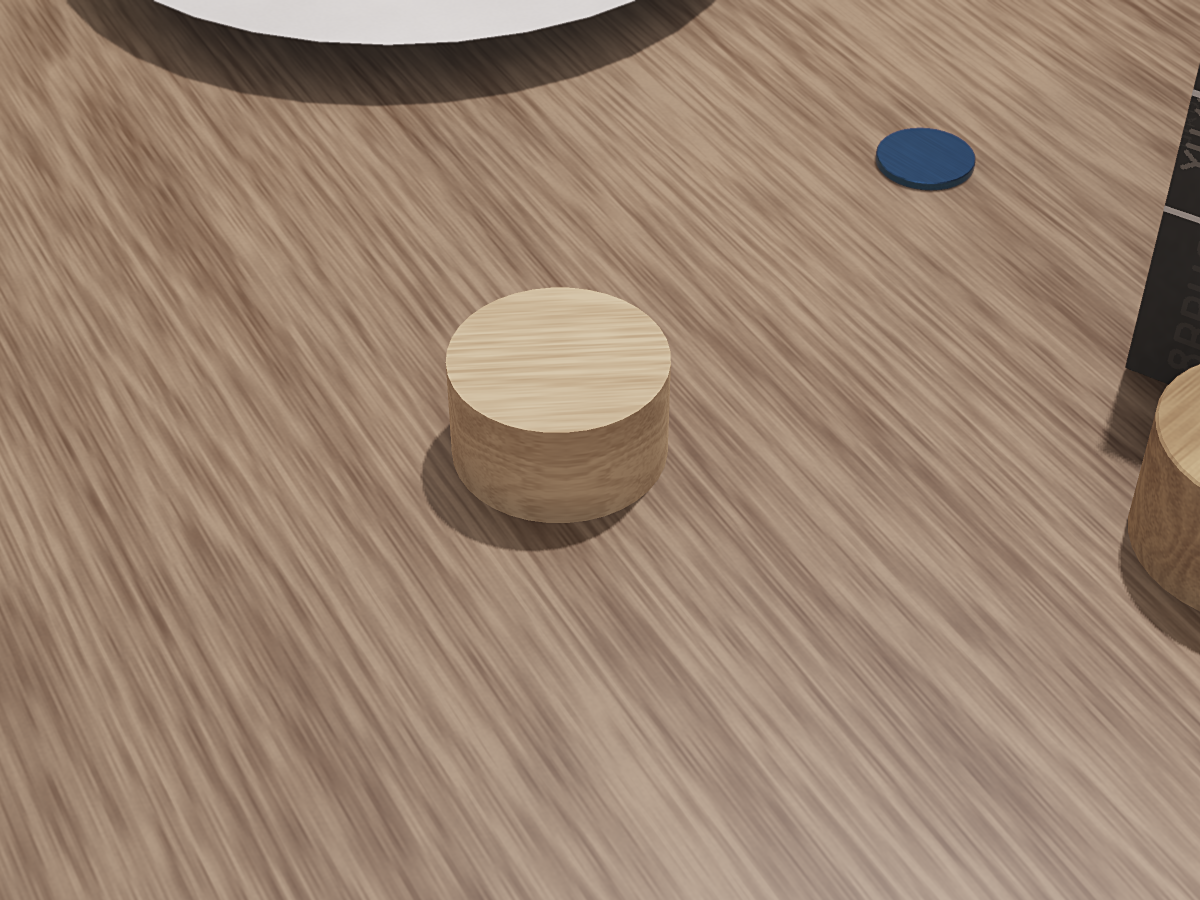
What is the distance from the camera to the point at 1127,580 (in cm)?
32.4

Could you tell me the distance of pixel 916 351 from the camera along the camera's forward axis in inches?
14.46

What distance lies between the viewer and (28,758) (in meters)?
0.296

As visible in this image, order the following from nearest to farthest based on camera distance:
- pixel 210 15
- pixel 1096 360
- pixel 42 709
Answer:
pixel 42 709
pixel 1096 360
pixel 210 15

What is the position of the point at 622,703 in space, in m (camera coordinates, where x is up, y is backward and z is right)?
(-0.040, -0.304, 0.004)

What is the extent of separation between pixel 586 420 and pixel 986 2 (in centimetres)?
19.9

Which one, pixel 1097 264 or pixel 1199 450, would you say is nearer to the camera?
pixel 1199 450

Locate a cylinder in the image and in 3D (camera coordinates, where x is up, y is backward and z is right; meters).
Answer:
(559,404), at (0.008, -0.324, -0.007)

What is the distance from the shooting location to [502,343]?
336 mm

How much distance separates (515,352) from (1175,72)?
0.633 ft

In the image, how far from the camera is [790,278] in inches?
15.11

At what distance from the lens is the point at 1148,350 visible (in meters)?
0.357

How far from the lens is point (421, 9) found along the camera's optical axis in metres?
0.438

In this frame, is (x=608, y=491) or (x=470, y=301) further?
(x=470, y=301)

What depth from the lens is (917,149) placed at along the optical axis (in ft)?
1.356

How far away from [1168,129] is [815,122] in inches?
3.03

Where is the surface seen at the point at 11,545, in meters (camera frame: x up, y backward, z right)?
(-0.016, -0.329, -0.100)

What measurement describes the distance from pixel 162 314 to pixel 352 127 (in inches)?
2.84
